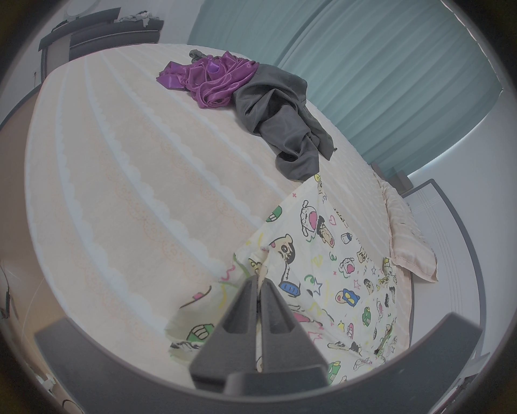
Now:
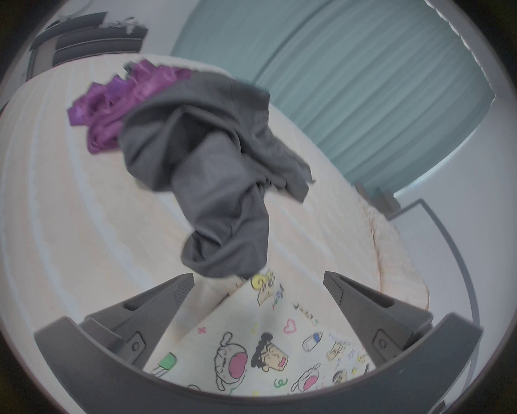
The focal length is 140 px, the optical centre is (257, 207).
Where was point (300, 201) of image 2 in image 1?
[327, 159]
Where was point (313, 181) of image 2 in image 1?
[335, 149]
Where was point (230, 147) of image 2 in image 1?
[295, 113]
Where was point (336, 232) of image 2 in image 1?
[354, 185]
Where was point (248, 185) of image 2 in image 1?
[307, 132]
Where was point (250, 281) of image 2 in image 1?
[313, 176]
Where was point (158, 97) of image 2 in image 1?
[260, 81]
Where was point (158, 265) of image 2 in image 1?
[264, 166]
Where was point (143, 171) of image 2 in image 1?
[252, 118]
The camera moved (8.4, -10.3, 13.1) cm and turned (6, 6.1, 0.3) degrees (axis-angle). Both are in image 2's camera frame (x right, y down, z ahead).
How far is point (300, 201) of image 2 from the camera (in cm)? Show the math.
In image 1: (327, 159)
Lens distortion: too large to triangulate
Depth ≈ 32.6 cm
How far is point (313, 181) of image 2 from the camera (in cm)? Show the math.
In image 1: (335, 149)
Lens distortion: too large to triangulate
Depth ≈ 45.2 cm
